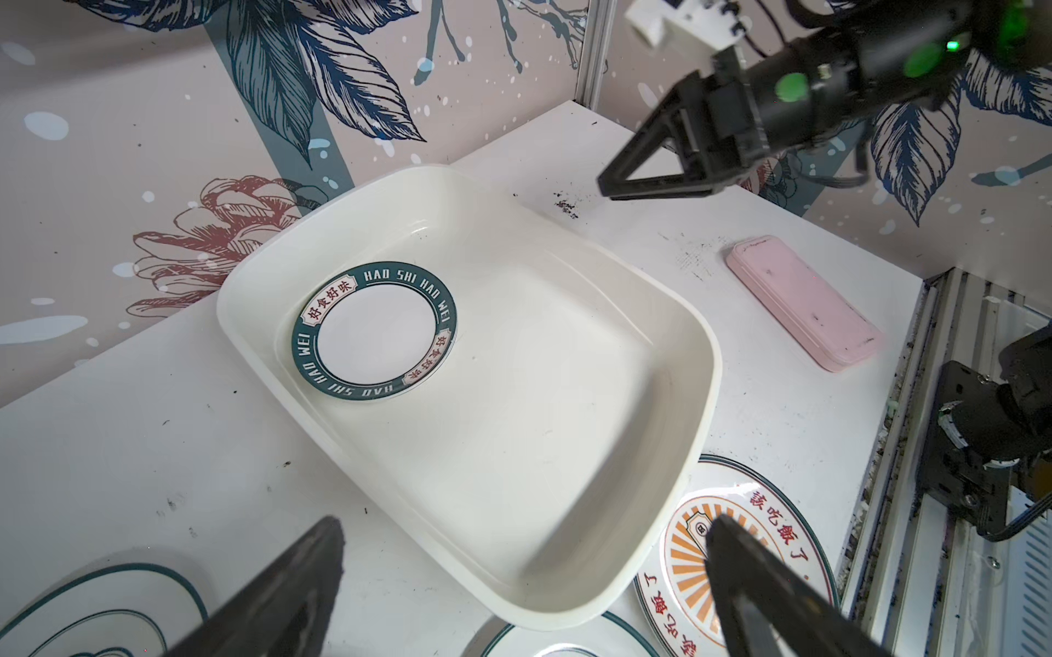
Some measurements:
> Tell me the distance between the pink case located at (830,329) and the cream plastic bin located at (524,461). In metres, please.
0.414 m
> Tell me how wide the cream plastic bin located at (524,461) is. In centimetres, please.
33.0 cm
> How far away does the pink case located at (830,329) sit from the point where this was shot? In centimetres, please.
46.5 cm
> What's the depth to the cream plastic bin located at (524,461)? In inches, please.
14.9 in
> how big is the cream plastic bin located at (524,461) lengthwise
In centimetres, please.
47.0 cm
